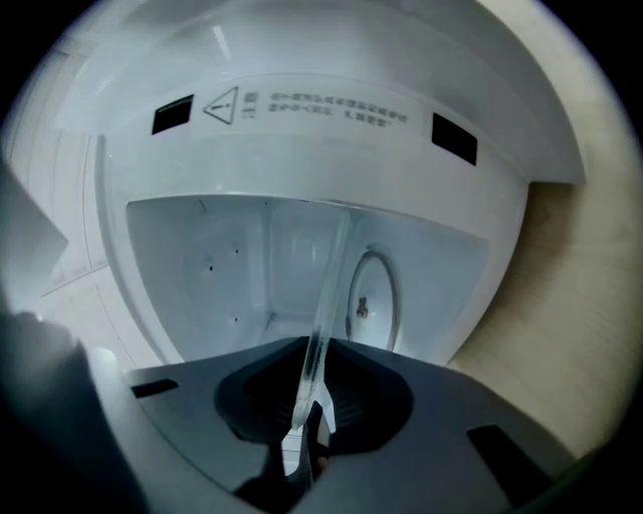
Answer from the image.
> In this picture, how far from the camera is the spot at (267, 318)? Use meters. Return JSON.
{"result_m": 0.360}
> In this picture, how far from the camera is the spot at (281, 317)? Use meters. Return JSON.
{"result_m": 0.373}
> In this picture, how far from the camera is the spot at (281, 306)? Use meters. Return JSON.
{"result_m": 0.379}
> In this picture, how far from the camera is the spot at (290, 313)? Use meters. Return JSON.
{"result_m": 0.382}
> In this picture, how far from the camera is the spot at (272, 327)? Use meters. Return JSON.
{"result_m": 0.346}
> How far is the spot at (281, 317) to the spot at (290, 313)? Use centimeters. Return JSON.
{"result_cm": 2.5}
